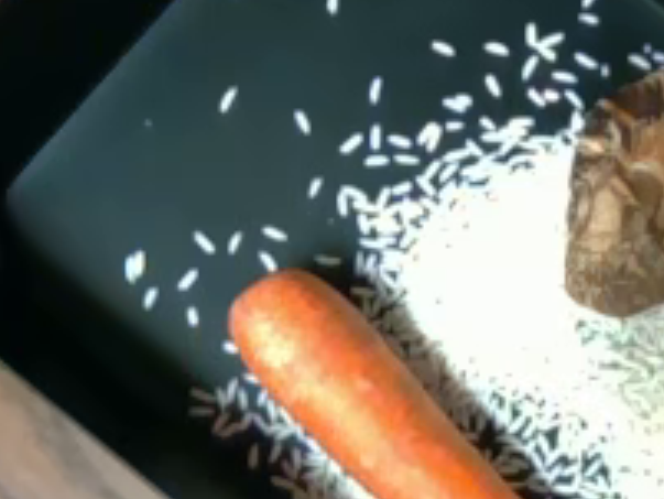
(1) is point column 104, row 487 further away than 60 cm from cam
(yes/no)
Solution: no
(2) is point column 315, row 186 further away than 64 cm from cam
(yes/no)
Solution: no
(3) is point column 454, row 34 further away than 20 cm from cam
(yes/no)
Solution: yes
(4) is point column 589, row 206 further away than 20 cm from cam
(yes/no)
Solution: yes
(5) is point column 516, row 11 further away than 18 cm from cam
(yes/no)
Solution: yes
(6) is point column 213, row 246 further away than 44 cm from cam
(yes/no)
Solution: no
